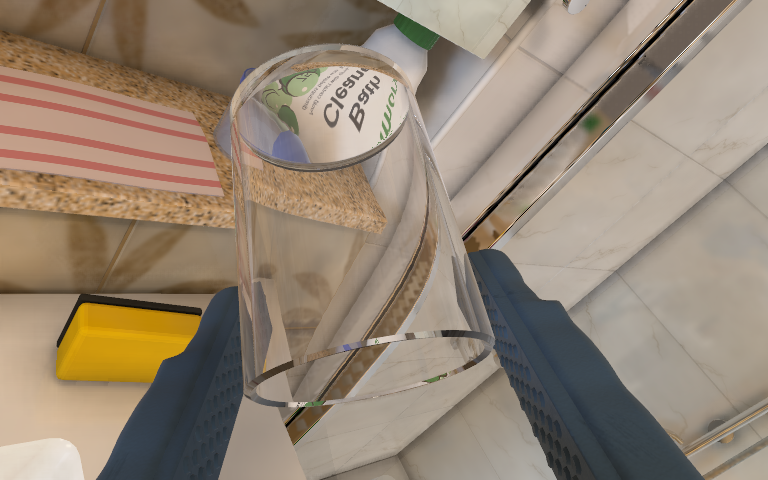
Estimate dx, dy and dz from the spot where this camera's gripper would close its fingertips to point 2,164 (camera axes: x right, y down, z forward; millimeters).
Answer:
(-232, -63, 175)

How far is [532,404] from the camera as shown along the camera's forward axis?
0.364ft

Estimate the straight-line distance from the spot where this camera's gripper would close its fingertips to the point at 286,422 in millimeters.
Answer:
788

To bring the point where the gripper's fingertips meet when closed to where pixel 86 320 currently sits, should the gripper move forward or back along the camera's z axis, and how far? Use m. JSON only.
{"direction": "forward", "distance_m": 0.208}

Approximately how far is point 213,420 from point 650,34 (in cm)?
57.2

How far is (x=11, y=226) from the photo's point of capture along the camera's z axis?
381 mm

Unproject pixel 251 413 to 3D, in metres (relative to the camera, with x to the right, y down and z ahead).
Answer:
(-0.115, 0.151, 0.476)

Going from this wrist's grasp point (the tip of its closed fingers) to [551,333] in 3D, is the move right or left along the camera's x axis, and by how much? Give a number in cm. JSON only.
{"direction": "right", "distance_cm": 4.2}

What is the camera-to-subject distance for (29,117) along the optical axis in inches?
15.16

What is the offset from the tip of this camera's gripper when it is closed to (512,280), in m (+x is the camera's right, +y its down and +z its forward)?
(0.040, -0.006, -0.025)

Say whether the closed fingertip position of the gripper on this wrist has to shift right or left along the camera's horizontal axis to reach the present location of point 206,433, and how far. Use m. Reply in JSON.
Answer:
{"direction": "left", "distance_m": 0.029}

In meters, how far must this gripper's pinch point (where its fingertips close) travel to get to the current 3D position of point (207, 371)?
0.058

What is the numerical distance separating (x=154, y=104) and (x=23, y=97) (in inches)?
4.30

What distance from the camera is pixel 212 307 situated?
0.151 m

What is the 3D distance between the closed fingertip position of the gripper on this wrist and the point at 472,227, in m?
0.517

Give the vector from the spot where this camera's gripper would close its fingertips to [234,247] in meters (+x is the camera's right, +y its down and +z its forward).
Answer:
(-0.134, -0.009, 0.346)

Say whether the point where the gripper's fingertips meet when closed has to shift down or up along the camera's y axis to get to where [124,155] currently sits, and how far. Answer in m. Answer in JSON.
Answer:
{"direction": "up", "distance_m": 0.080}

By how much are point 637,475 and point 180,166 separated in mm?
431

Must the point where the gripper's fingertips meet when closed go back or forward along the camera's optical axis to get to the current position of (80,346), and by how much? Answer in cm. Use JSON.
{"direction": "forward", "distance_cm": 21.0}

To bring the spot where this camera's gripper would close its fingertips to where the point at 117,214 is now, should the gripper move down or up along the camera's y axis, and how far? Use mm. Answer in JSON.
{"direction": "up", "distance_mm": 35}
